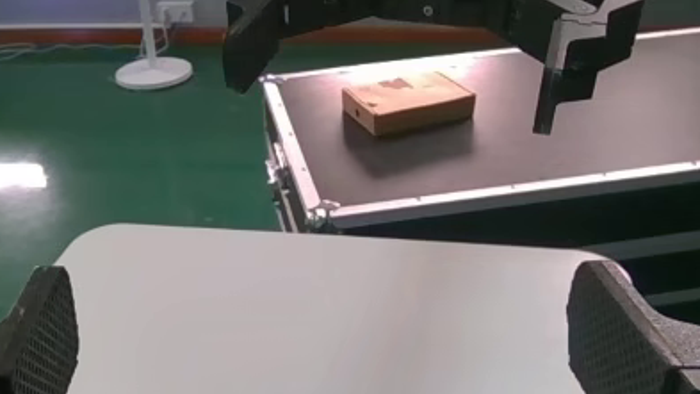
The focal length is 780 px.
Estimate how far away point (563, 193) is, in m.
1.402
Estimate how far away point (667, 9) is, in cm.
353.0
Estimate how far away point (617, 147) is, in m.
1.510
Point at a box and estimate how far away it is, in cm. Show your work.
Location: (403, 104)
Edges: (349, 114), (473, 93)
Apparent size = √((473 - 349)² + (114 - 93)²) = 126 px
Physical size ≈ 26.6 cm
Depth = focal length · physical size / apparent size = 780 · 26.6 / 126 = 164.7 cm
